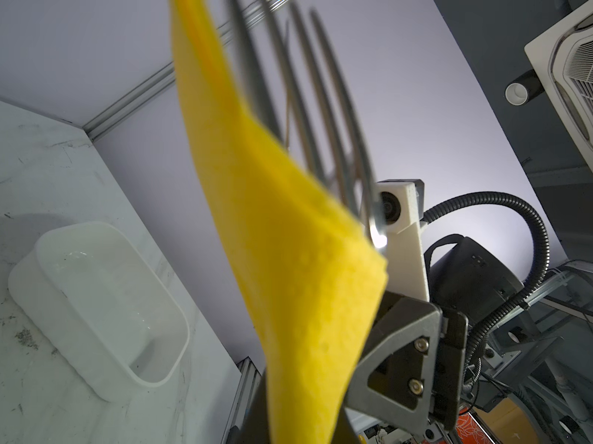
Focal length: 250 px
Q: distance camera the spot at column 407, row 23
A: 652 millimetres, roughly.
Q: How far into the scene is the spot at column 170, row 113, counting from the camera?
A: Approximately 681 millimetres.
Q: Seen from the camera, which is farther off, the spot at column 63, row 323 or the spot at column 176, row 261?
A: The more distant is the spot at column 176, row 261.
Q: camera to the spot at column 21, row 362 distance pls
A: It's 282 millimetres away.
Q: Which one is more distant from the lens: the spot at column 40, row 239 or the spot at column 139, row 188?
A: The spot at column 139, row 188 is deeper.
